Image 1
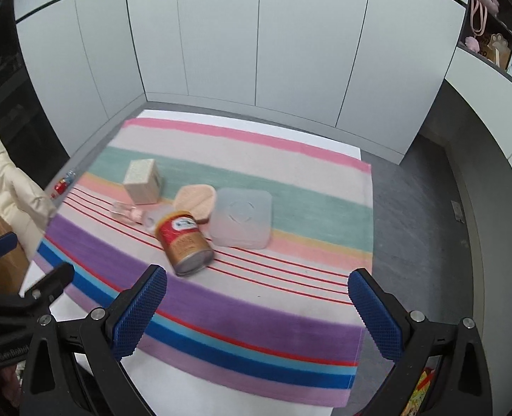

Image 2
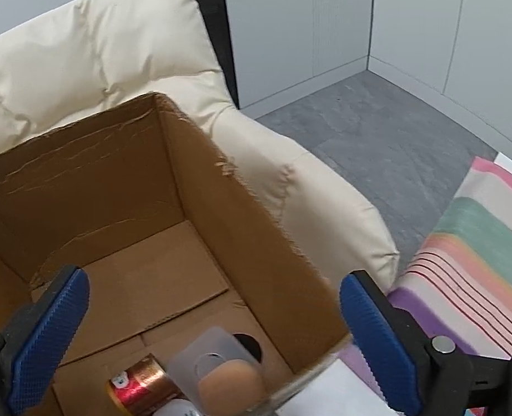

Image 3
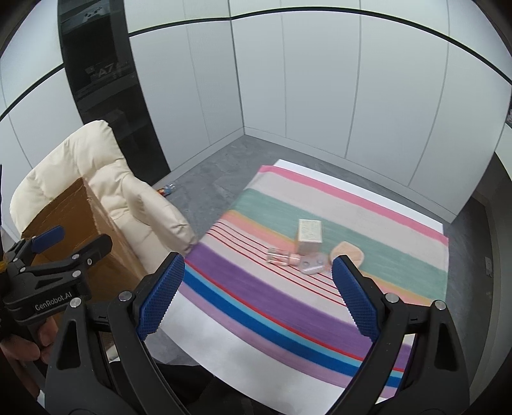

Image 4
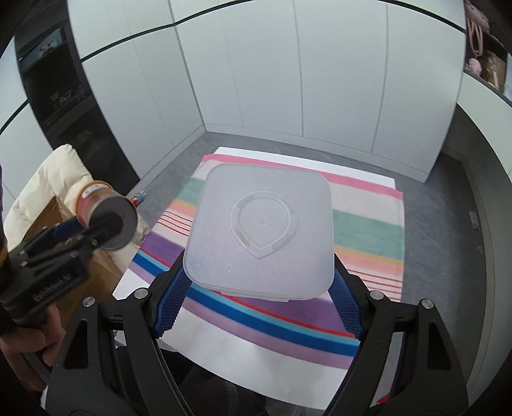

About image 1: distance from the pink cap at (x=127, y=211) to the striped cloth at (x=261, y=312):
0.24 metres
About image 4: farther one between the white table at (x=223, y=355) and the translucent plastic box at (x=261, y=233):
The white table
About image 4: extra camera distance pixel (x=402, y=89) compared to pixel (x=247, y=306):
0.37 metres
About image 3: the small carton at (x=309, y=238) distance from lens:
0.34 metres
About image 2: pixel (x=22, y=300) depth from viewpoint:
0.37 metres
